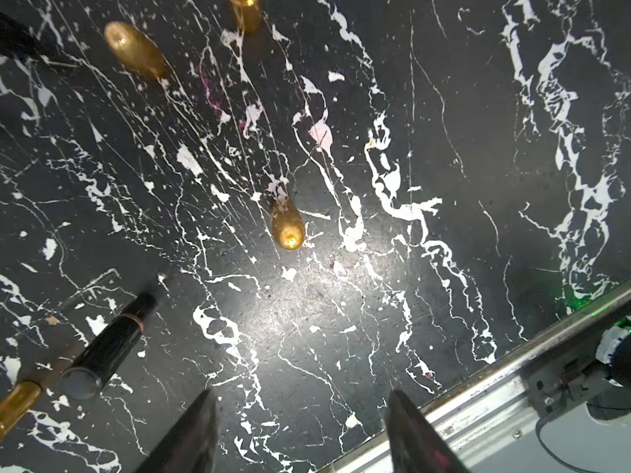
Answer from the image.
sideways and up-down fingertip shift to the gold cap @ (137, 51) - 8.8 centimeters left, 10.7 centimeters up
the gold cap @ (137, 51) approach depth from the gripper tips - 11.2 centimeters
